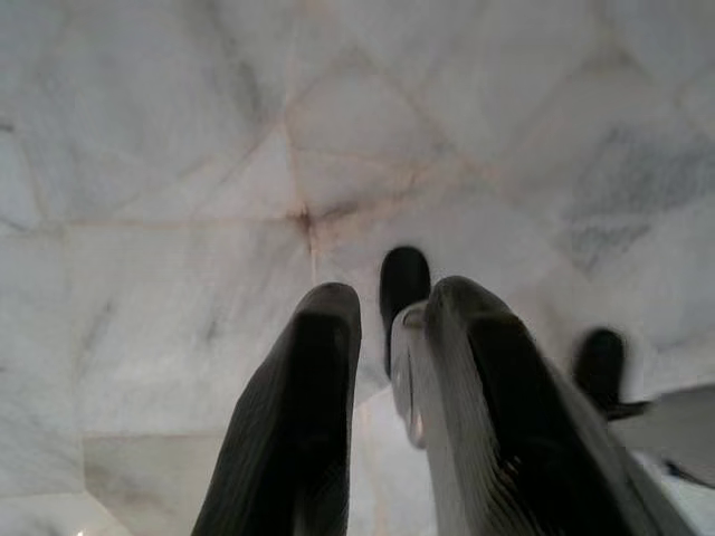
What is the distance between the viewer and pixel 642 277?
0.646 metres

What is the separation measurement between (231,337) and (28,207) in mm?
356

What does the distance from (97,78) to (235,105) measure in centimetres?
20.5

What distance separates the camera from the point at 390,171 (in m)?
0.647

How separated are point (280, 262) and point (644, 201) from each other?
525 millimetres

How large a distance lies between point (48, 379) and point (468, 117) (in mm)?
732

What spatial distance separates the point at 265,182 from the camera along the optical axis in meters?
0.654

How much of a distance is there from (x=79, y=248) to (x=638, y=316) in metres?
0.821

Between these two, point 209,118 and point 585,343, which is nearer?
point 585,343

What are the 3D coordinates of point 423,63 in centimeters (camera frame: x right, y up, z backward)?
(8.8, 28.8, -63.8)

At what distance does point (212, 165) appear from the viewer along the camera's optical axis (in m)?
0.654

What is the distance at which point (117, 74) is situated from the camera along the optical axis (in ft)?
2.141

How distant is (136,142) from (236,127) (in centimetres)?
14.7

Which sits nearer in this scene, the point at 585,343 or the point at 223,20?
the point at 585,343

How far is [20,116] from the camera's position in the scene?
2.154 ft

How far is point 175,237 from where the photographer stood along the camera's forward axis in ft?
2.174

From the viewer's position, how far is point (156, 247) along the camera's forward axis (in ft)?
2.180

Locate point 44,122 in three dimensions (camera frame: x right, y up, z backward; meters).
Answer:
(-0.461, 0.211, -0.657)

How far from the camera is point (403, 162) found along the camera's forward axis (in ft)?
2.117

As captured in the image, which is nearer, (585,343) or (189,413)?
(585,343)

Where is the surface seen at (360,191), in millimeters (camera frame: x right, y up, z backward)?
(-1, 108, -650)
